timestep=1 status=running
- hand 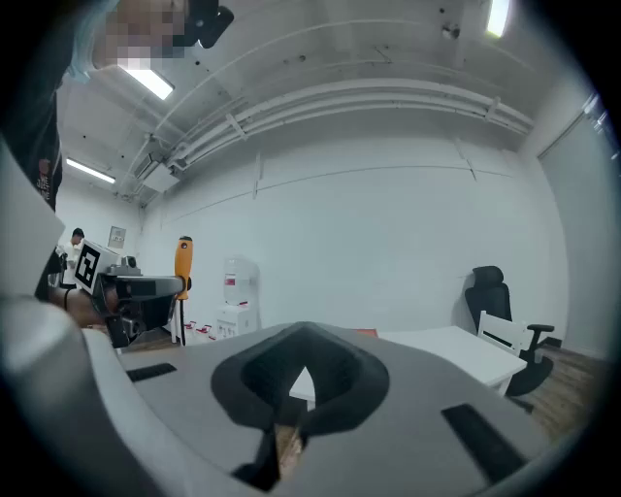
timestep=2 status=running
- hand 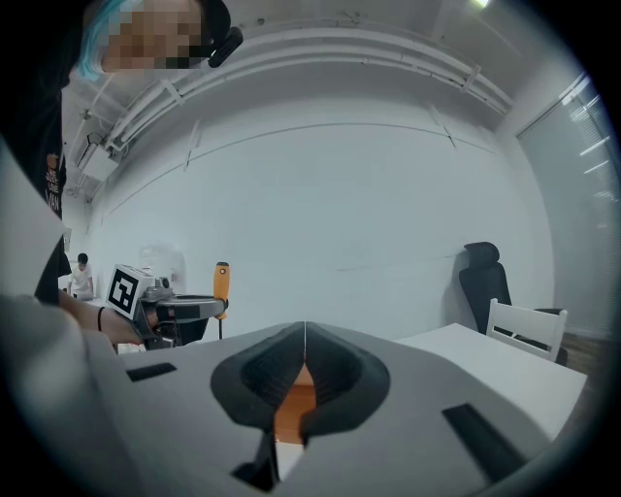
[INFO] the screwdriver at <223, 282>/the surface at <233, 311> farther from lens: surface at <233, 311>
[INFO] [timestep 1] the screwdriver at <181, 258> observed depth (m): 0.18
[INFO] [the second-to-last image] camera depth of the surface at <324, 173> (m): 1.43
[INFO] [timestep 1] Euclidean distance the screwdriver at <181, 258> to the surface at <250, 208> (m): 1.59
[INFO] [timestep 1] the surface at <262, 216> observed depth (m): 1.54
